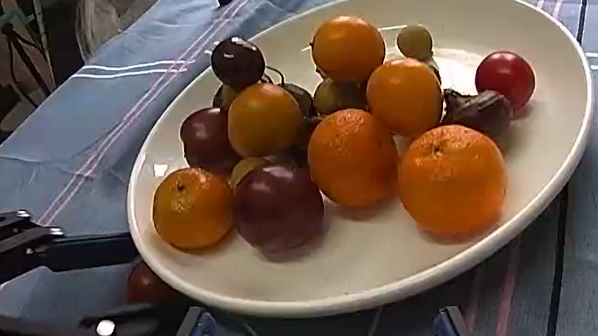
Tracing a straight line with your finger from the orange fruit at (450, 176) toward the small orange at (191, 203), do you move right or left? Answer: left
Scanning the photo from left to right, which object comes up first: the orange fruit at (450, 176) or the small orange at (191, 203)? Answer: the small orange
